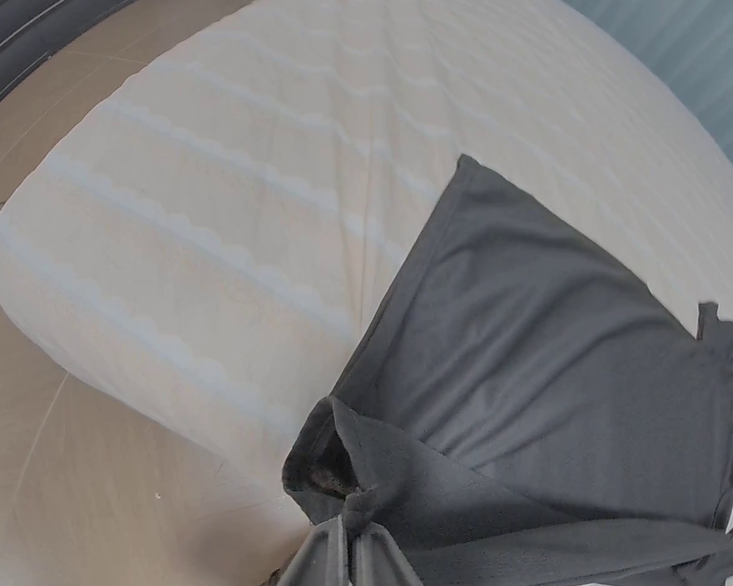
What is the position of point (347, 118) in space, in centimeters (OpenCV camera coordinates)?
(-1.6, -16.6, 29.5)

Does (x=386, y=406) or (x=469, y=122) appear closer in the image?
(x=386, y=406)

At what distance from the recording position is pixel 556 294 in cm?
26.2

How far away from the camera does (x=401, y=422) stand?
0.197 metres

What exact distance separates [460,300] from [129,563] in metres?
0.751

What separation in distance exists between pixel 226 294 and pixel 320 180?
11.9 cm

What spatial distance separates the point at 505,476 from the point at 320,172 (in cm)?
27.5

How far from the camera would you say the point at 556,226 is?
292 mm

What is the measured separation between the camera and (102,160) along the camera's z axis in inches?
8.77

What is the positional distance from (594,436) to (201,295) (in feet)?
1.092

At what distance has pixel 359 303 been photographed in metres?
0.227

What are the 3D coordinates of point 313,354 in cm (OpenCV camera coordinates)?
(-3.5, 4.0, 20.6)

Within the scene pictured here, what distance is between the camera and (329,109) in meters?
0.295

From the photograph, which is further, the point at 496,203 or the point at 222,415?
the point at 496,203

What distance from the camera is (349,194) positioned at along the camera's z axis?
260mm

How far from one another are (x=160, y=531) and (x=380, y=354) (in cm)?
61.0

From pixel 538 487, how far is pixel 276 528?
51.2cm

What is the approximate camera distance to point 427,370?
21.2 centimetres

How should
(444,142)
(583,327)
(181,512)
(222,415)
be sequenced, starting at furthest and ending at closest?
1. (181,512)
2. (444,142)
3. (583,327)
4. (222,415)

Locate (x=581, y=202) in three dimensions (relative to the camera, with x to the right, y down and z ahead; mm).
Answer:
(239, -111, 327)

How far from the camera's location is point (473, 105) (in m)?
0.346

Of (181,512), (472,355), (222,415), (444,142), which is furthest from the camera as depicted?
(181,512)

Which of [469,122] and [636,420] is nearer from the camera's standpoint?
[636,420]
